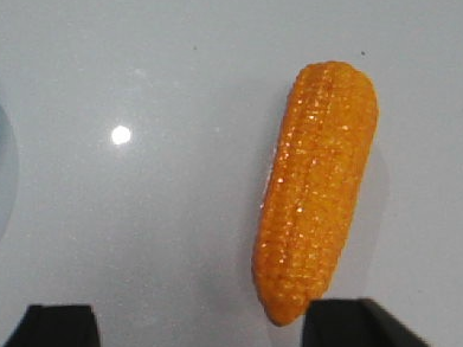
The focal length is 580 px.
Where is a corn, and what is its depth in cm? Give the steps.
Position in the image: (330, 113)
Edges: (278, 325), (344, 63)
Size in pixels = sqrt((344 - 278)^2 + (325 - 63)^2) = 270 px
True size: about 13.2 cm
Distance from the camera = focal length * true size / size in pixels = 580 * 13.2 / 270 = 28.4 cm
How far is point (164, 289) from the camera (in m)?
0.291
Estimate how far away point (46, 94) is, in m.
0.347
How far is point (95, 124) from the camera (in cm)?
33.5
